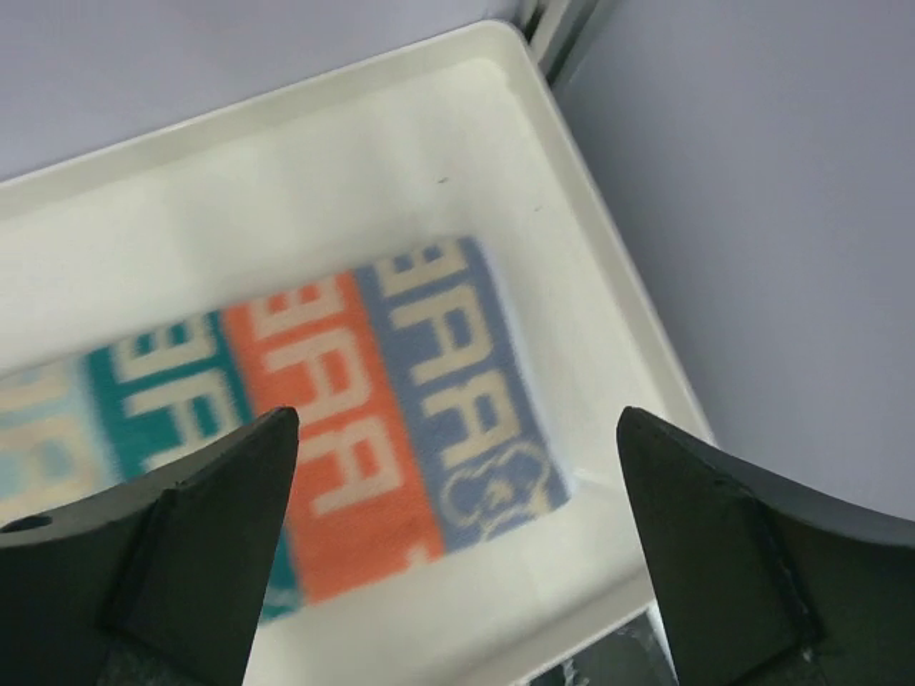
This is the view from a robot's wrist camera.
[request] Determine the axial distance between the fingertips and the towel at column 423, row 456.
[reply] I'd say 0.045 metres.
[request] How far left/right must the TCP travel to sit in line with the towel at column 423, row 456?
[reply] Around 0.016 metres left.
